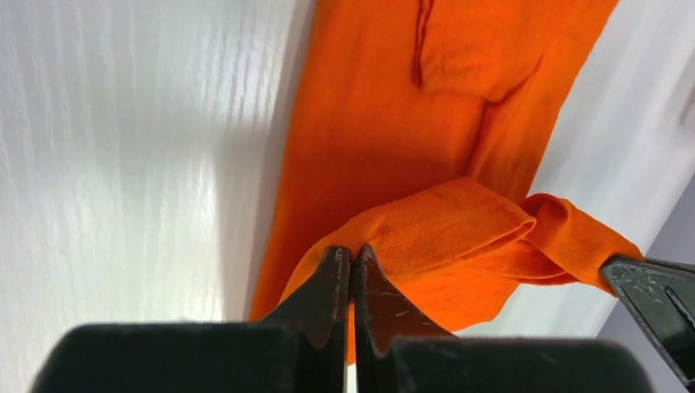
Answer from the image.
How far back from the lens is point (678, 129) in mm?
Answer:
450
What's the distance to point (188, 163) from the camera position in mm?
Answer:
160
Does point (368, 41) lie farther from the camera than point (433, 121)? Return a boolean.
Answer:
False
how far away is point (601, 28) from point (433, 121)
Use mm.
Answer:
137
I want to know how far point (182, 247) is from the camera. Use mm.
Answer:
175
